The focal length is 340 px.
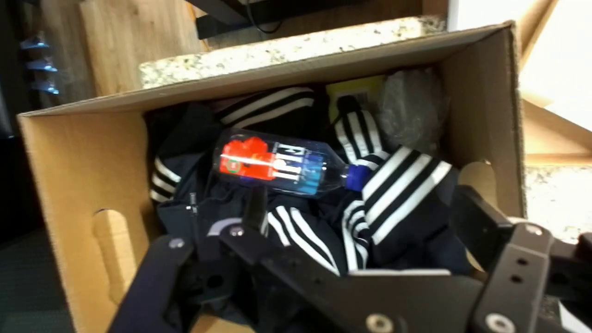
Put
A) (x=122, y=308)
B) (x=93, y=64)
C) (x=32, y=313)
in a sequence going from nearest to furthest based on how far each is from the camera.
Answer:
(x=122, y=308)
(x=93, y=64)
(x=32, y=313)

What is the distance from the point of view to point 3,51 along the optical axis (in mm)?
1037

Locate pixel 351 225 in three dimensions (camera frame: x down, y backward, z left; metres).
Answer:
(0.076, -0.437, -0.069)

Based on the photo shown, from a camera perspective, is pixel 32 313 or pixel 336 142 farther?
pixel 32 313

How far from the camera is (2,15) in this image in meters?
1.060

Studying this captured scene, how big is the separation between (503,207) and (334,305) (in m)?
0.252

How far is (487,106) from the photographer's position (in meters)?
0.277

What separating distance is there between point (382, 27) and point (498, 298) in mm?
467

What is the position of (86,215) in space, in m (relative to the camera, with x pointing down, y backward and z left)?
(0.048, -0.339, 0.211)

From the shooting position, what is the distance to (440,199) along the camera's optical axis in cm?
32.3

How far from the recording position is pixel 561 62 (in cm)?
41.4

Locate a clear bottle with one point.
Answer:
(282, 164)

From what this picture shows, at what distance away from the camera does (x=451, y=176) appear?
1.061ft

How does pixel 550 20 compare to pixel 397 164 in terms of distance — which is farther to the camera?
pixel 550 20

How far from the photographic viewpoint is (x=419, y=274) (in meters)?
0.098

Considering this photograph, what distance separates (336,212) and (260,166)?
122 millimetres

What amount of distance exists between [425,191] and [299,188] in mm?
134

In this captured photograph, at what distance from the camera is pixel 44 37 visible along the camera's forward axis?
59.15 inches
